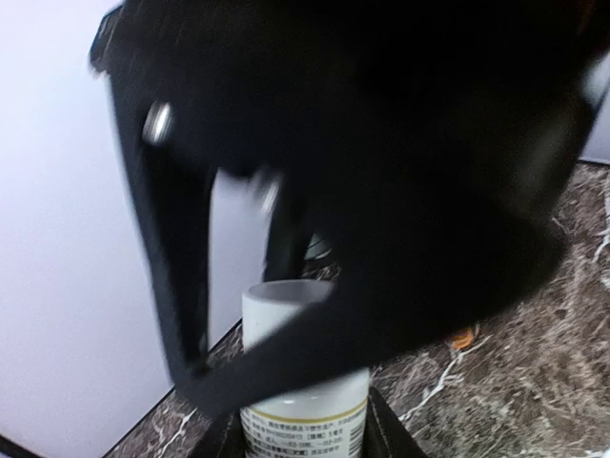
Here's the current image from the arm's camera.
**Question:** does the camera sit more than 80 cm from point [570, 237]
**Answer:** no

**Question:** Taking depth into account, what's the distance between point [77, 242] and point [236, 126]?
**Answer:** 54.7 cm

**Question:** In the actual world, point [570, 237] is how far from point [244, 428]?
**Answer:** 47.5 cm

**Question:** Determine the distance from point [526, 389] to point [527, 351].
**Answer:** 4.6 cm

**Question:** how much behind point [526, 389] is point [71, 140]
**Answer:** 15.6 cm

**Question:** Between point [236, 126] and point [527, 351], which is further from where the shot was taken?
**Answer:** point [527, 351]

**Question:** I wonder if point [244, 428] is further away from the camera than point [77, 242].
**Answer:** no

